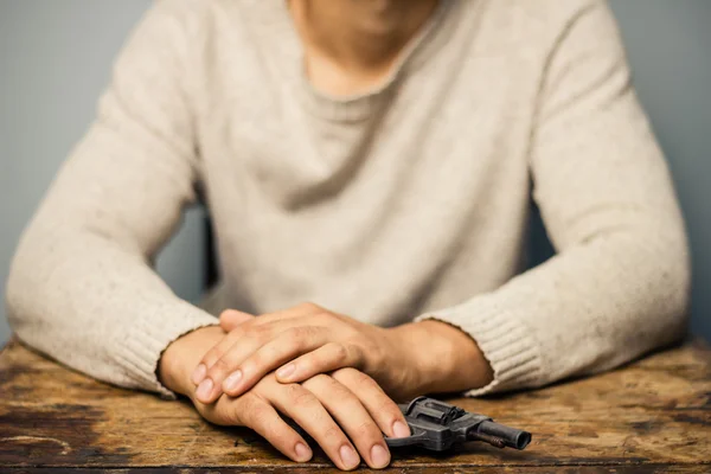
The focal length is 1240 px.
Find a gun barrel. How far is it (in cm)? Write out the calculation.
Pixel: (505, 434)
Edge pixels: (476, 427), (530, 441)
Apparent span = √((530 - 476)² + (441 - 427)²) = 56 px
True span ≈ 3.5 cm
Depth = focal length × true span / apparent span = 1240 × 3.5 / 56 = 77.5 cm
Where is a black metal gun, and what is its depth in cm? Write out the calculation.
Pixel: (453, 427)
Edge pixels: (385, 437), (530, 436)
Apparent span = √((530 - 385)² + (437 - 436)²) = 145 px
True span ≈ 9.3 cm
Depth = focal length × true span / apparent span = 1240 × 9.3 / 145 = 79.5 cm
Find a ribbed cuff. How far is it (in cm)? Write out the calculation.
Pixel: (497, 343)
Edge pixels: (459, 305), (538, 385)
Apparent span = √((538 - 459)² + (385 - 305)²) = 112 px
True span ≈ 8.4 cm
Depth = focal length × true span / apparent span = 1240 × 8.4 / 112 = 93.0 cm
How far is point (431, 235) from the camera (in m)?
1.17
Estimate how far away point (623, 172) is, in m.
1.06
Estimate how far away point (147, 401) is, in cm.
91.6
